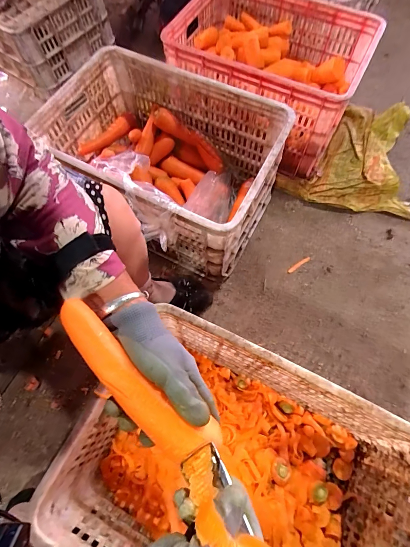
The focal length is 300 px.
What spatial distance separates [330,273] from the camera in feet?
2.65

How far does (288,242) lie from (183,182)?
1.101ft

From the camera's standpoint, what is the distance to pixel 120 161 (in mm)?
642

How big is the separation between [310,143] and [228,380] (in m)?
0.65

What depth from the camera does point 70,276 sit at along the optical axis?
1.006 feet

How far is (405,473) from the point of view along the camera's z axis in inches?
19.49

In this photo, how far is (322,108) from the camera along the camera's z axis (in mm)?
715

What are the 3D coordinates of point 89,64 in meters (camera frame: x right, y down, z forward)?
(-0.270, -0.489, 0.702)

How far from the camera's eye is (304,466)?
0.60 metres

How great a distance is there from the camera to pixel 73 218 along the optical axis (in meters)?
0.31

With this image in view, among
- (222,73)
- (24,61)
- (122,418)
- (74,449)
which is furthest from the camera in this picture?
(24,61)

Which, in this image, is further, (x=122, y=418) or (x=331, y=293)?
(x=331, y=293)

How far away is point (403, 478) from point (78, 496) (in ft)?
1.77

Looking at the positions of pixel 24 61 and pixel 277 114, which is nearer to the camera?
pixel 277 114

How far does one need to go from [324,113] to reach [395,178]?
0.33 metres

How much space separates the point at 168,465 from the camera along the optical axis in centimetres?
54.0

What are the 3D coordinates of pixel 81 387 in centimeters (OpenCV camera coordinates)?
(-29.1, 26.9, 70.8)

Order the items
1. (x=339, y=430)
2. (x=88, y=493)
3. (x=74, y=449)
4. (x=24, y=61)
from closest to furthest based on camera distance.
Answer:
(x=74, y=449) → (x=88, y=493) → (x=339, y=430) → (x=24, y=61)

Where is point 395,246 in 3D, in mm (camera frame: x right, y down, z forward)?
(525, -73, 828)

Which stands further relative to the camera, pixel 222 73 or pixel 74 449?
pixel 222 73

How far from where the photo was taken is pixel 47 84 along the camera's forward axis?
921 millimetres

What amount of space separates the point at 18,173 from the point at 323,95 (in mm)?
677

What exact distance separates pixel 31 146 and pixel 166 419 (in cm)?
29.0
